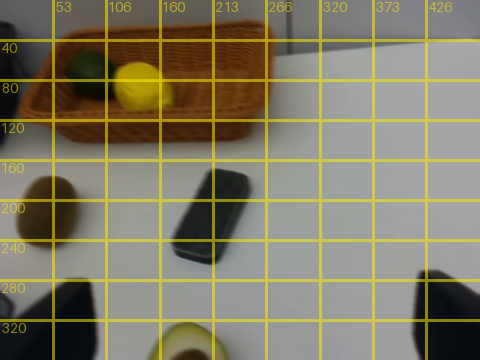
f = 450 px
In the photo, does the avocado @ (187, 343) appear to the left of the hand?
yes
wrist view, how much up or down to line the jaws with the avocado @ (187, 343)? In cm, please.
down by 18.0 centimetres
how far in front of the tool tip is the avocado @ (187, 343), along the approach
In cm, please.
approximately 18.5 centimetres
